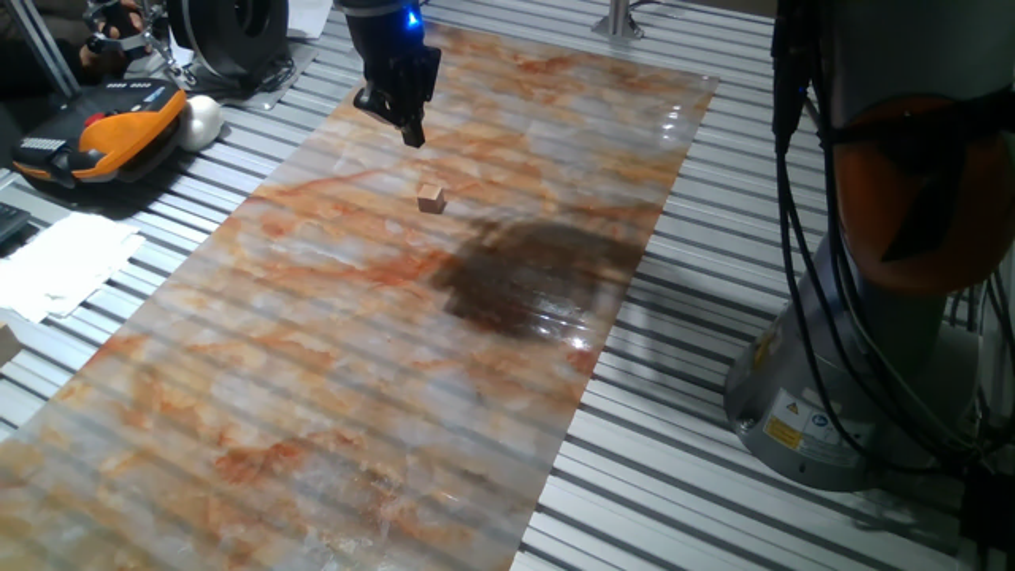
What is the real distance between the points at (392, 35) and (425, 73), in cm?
10.2
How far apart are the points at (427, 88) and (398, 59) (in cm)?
6.2
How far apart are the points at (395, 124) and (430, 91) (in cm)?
6.5
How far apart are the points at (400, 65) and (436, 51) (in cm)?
6.1
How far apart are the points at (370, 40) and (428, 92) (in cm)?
11.4
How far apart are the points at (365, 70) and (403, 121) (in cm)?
7.6
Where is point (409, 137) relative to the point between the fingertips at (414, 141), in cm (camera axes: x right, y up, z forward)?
-0.3, 0.1, -2.2
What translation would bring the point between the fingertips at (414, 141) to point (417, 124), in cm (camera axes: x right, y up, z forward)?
0.6, 1.6, -1.9
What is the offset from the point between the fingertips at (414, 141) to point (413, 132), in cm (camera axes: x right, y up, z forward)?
0.2, 0.6, -2.6
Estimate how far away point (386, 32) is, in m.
0.706
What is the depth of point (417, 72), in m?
0.778
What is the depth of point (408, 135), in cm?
81.6
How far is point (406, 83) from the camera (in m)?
0.768
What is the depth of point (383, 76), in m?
0.743
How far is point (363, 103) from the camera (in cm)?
74.3
